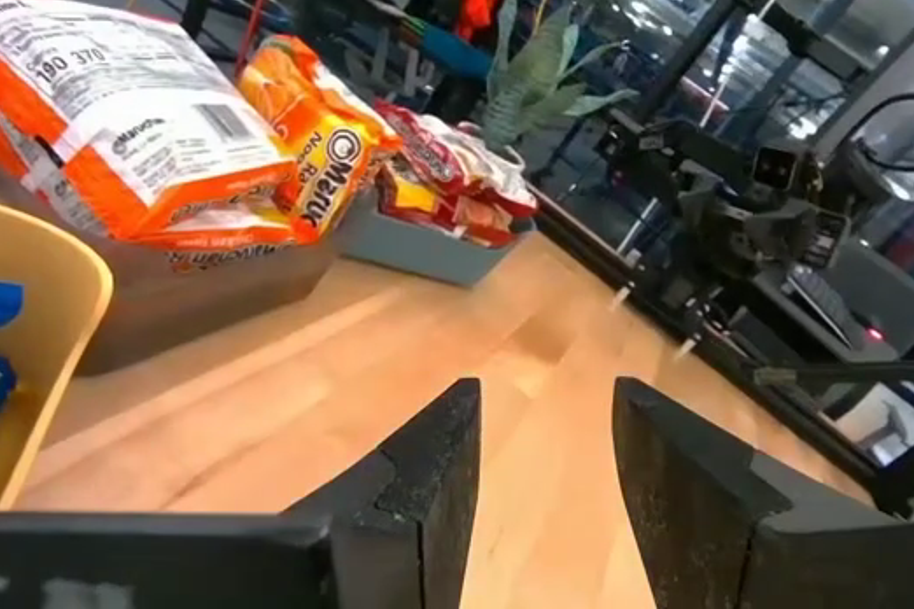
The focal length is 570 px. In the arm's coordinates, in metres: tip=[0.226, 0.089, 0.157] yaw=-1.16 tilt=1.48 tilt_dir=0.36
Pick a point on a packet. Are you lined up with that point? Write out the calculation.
Packet: at (95, 74)
Spot straight below the gripper: below the image
Offset right in the image: about -0.169 m
Offset up in the image: about 0.151 m
Image right, in the arm's axes = (cos(yaw), sin(yaw)) = (cos(-1.16), sin(-1.16)) = (0.399, -0.917)
Image up, in the arm's axes = (-sin(yaw), cos(yaw)) = (0.917, 0.399)
Move = offset right * image right + offset up * image up = -0.169 * (0.399, -0.917) + 0.151 * (0.917, 0.399) = (0.071, 0.215) m
Target = tip + move = (0.226, 0.089) + (0.071, 0.215) = (0.297, 0.304) m
Distance to move = sqrt(0.071^2 + 0.215^2) = 0.226 m
Lined up (within 0.02 m)? 0.226 >= 0.02, so no
